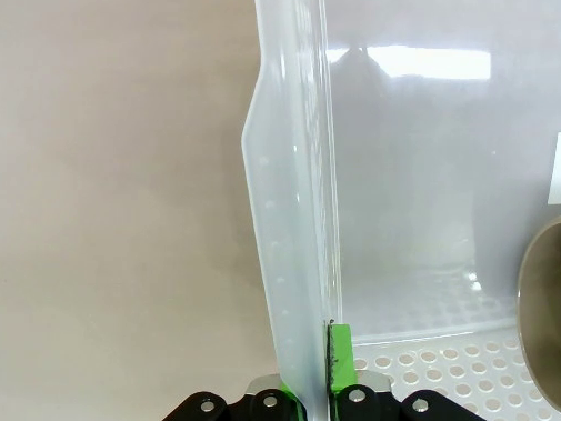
**Question:** Camera-to-pixel column 94, row 258 range? Reply in plain English.
**Answer:** About 19.2 centimeters from the camera.

**Question:** Distance of pixel column 506, row 141 relative to pixel column 279, row 150? Reply in plain English.
**Answer:** Approximately 11.8 centimeters.

**Question:** camera-to-pixel column 99, row 403 minus camera-to-pixel column 226, row 238? Reply in plain English.
**Answer:** Roughly 6.4 centimeters.

**Question:** Give me the depth of pixel column 279, row 150. Reply in plain English.
**Answer:** Its depth is about 8.3 centimeters.

**Question:** Which one's further back, pixel column 434, row 411 or pixel column 481, row 371? Reply in plain English.
**Answer:** Looks like pixel column 481, row 371.

